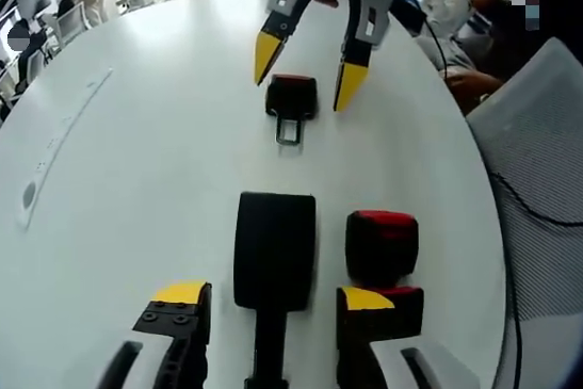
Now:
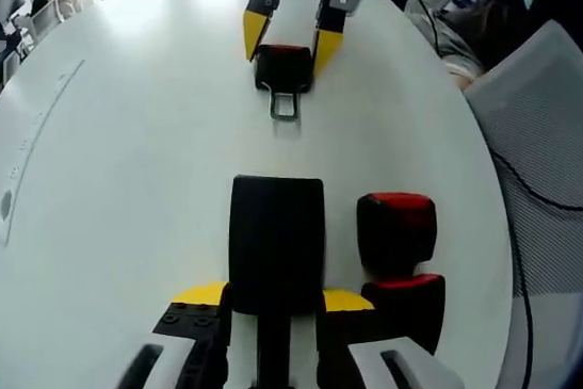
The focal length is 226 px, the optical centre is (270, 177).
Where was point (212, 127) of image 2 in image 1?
[226, 145]
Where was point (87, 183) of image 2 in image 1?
[111, 185]
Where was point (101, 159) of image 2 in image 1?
[125, 164]
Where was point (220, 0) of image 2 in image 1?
[239, 22]
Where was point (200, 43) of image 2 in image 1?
[220, 65]
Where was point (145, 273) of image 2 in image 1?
[157, 266]
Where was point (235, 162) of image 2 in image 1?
[241, 180]
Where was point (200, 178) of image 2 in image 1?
[213, 189]
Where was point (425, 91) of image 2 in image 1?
[427, 116]
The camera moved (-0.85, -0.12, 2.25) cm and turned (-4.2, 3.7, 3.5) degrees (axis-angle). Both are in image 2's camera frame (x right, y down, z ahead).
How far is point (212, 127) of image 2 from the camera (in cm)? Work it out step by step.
Same point in image 1: (226, 145)
Lens distortion: small
Without the rotation = (226, 145) rotated by (4.2, -3.7, -3.5) degrees = (208, 131)
Disparity in x = 208 - 212 = -4 px, too small to triangulate
Estimated depth: about 16.5 cm
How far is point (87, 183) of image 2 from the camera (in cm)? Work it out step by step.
Same point in image 1: (111, 185)
Lens distortion: too large to triangulate
Estimated depth: about 14.2 cm
